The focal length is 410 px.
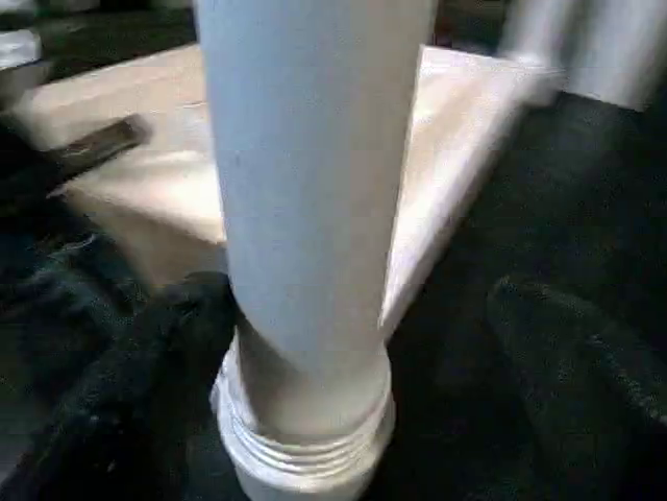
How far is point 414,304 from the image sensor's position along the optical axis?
24.6 centimetres

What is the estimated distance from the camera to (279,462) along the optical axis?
0.112 metres

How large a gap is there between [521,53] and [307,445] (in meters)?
0.645

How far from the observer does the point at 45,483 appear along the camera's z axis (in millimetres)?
50

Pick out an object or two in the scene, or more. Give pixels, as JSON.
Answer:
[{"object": "standing leg", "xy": [314, 209]}]

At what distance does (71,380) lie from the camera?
0.182 metres

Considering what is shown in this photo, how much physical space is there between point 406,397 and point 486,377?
4.6 cm

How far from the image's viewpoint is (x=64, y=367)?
18.7 cm

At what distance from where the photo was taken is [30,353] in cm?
19.2

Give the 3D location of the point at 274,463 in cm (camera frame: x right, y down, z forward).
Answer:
(-1.6, 5.8, 11.2)

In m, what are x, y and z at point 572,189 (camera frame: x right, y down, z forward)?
(0.224, -0.060, 0.382)

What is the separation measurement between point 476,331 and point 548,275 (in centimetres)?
8.9

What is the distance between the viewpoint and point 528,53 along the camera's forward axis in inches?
22.49

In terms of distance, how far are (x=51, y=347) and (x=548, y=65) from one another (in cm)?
64.1

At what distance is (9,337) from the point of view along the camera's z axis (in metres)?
0.197
